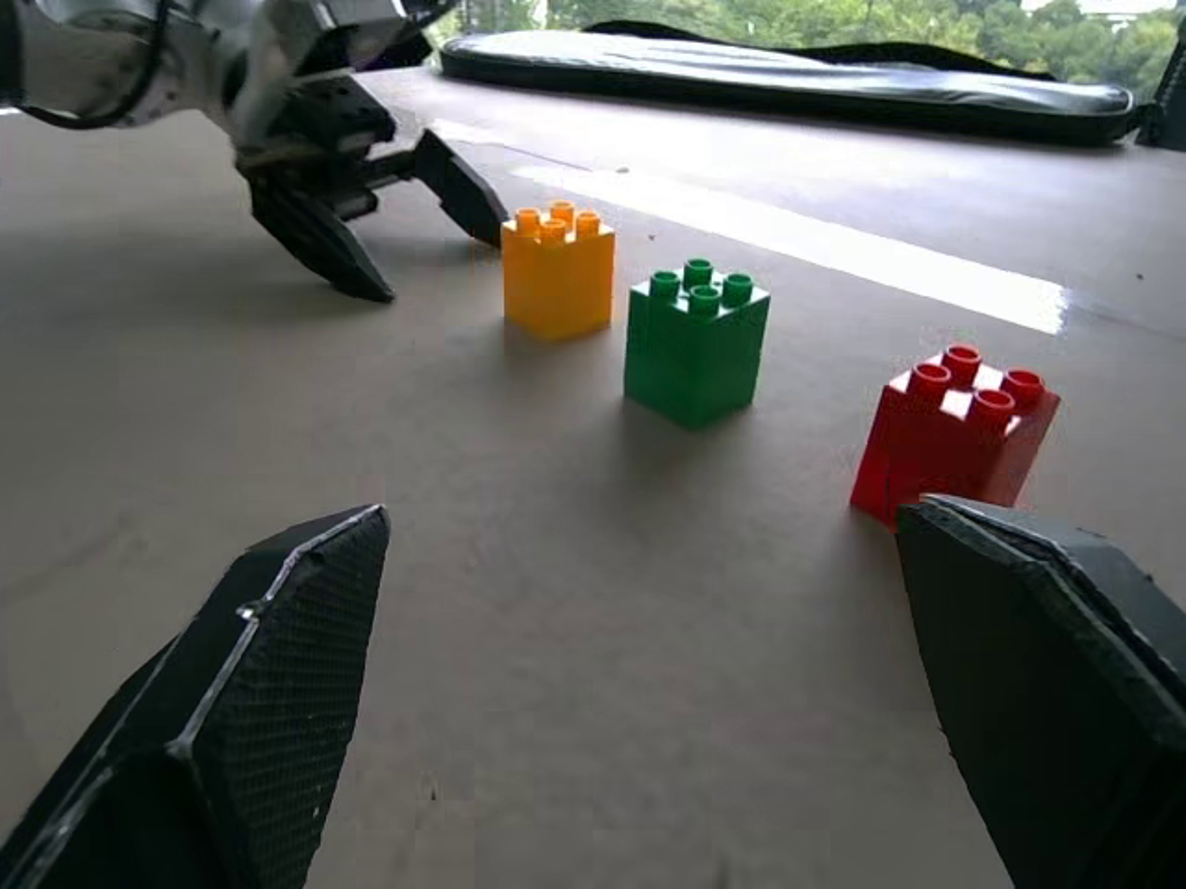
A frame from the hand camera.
> After trading the spots of the green cube @ (697, 325) and the red cube @ (960, 425), which way would the green cube @ (697, 325) have moved in the picture, left or right? Return JSON.
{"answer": "right"}
> Which one, the green cube @ (697, 325) or the red cube @ (960, 425), is not the rightmost of the two? Return JSON.
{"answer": "the green cube"}
